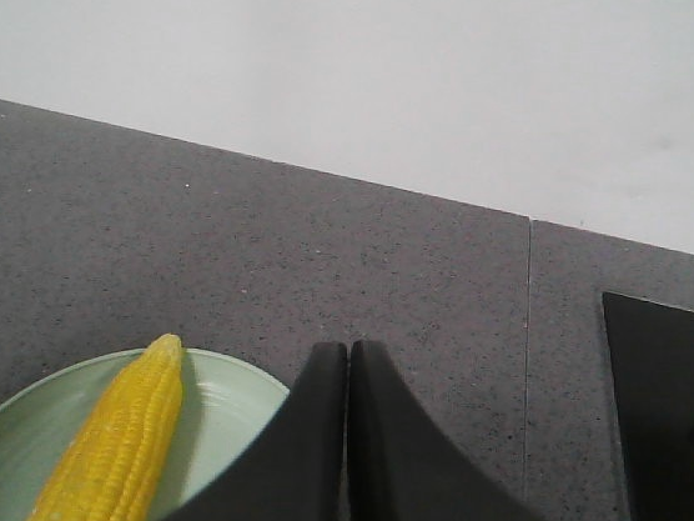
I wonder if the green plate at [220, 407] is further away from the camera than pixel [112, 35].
no
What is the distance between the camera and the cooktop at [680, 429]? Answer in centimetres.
roughly 41.2 cm
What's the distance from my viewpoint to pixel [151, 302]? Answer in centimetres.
roughly 45.5 cm
